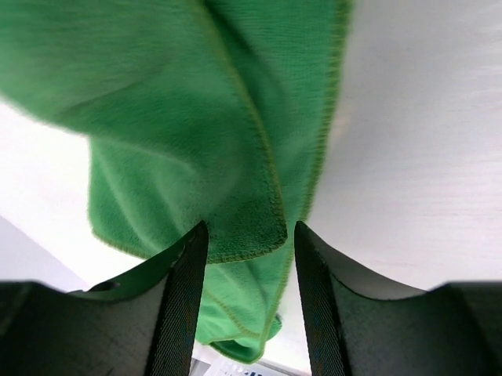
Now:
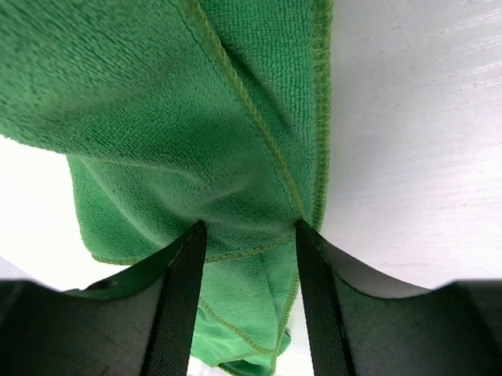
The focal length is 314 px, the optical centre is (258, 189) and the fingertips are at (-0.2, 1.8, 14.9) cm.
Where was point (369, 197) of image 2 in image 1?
[365, 197]
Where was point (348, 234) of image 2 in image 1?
[343, 231]
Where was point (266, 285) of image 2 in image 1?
[257, 270]
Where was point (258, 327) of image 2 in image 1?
[245, 309]
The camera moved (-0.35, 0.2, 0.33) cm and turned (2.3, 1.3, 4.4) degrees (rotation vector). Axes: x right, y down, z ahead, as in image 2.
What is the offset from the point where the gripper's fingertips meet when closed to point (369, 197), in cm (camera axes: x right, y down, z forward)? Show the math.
Match in image 1: (365, 197)
Lens distortion: small
With the camera's turn undone = (365, 197) rotated by (-2.3, -1.3, -4.4) degrees = (358, 202)
Disparity in x = 358 - 369 = -11 px
Pixels from centre = 358 - 258 = 100 px
Depth = (focal length × move right - pixels from centre × move ahead) / disparity = (314 × (-0.35) - 100 × 0.33) / (-11) = (-109.9 - 33) / (-11) = -142.9 / (-11) = 13.0 cm
Right of the camera = (x - centre x) × depth / focal length = (369 - 258) × 13.0 / 314 = 4.6 cm
Down from the camera = (y - centre y) × depth / focal length = (197 - 189) × 13.0 / 314 = 0.3 cm
From the fingertips = (right, down, depth) - fingertips = (4.6, 0.3, 13.0) - (-0.2, 1.8, 14.9) = (4.8, -1.5, -1.9) cm
Between the fingers? no
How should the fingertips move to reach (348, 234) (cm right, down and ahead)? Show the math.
Match in image 1: (343, 231)
Lens distortion: small
With the camera's turn undone = (343, 231) rotated by (-2.3, -1.3, -4.4) degrees = (339, 237)
Disparity in x = 339 - 348 = -9 px, too small to triangulate
Estimated depth ≈ 15.5 cm
Right of the camera = (x - centre x) × depth / focal length = (348 - 258) × 15.5 / 314 = 4.4 cm
Down from the camera = (y - centre y) × depth / focal length = (234 - 189) × 15.5 / 314 = 2.2 cm
From the fingertips = (right, down, depth) - fingertips = (4.4, 2.2, 15.5) - (-0.2, 1.8, 14.9) = (4.6, 0.4, 0.6) cm
Between the fingers? maybe
